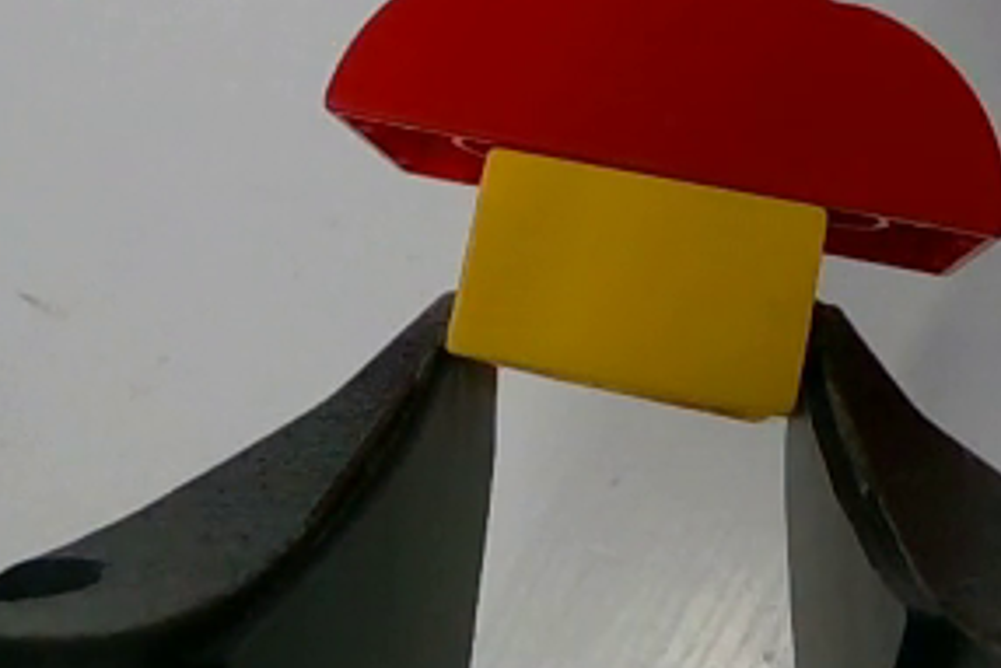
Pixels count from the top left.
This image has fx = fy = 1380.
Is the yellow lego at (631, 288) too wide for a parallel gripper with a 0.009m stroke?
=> Yes.
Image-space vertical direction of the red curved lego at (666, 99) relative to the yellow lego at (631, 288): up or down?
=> Up.
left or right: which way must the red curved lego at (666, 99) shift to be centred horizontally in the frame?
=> Left.
